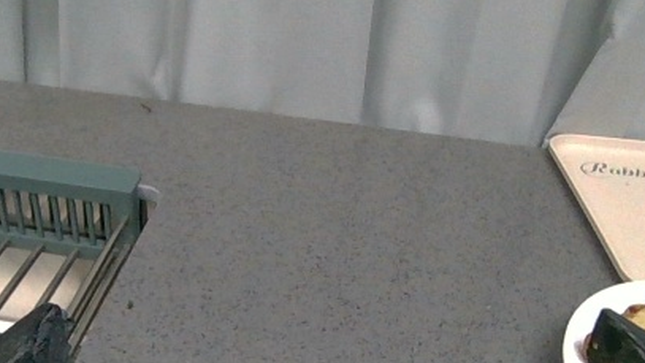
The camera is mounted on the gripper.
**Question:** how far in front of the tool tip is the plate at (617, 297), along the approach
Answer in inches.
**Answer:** 10.2 inches

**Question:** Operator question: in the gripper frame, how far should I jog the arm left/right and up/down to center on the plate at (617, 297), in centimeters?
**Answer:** Right 23.1 centimeters, down 19.7 centimeters

